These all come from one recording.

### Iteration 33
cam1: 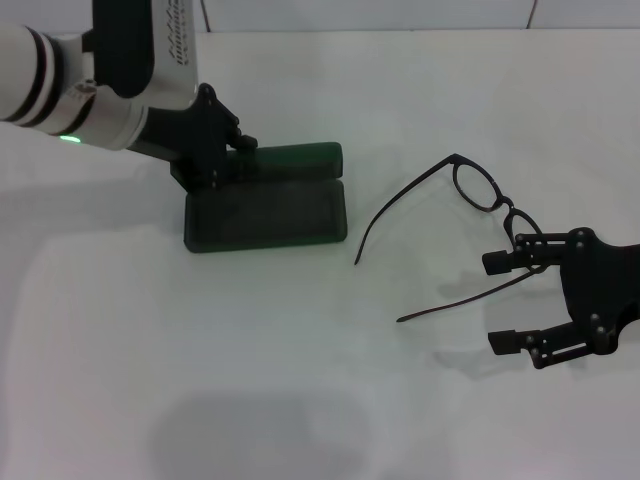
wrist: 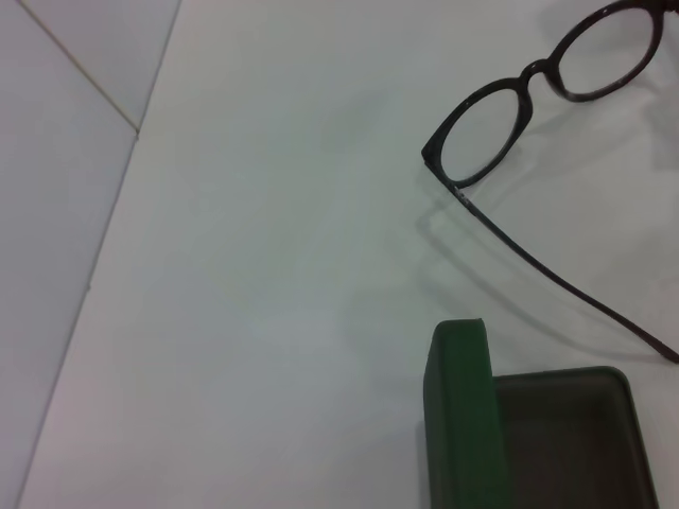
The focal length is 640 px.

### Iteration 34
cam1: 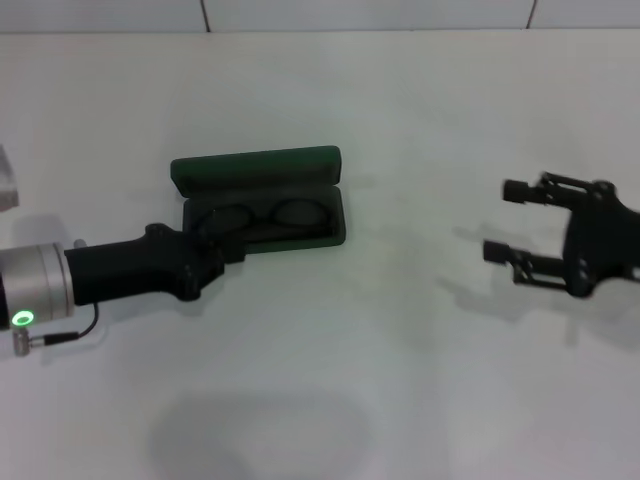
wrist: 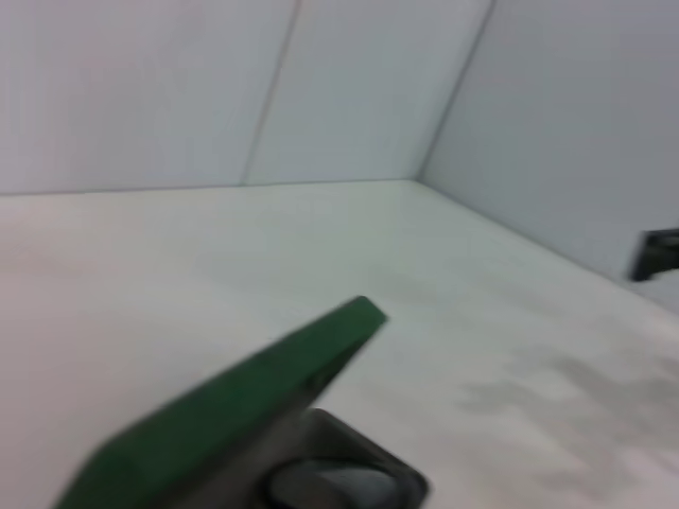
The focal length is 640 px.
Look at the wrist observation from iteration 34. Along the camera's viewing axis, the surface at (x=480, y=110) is 34.2 inches out.
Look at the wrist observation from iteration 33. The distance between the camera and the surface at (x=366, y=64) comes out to 17.7 inches.
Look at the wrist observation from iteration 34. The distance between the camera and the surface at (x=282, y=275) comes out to 18.6 inches.
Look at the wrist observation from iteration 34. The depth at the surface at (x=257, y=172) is 24.0 inches.
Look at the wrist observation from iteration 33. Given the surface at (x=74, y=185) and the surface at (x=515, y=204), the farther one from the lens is the surface at (x=74, y=185).
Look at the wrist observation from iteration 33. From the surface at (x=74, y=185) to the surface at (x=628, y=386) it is 13.3 inches.
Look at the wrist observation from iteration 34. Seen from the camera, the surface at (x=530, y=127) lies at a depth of 32.9 inches.
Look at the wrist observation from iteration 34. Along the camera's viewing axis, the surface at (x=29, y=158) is 16.0 inches out.
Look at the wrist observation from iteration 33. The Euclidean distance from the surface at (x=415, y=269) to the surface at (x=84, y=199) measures 8.9 inches.
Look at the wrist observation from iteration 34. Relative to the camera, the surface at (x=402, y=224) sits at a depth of 27.9 inches.
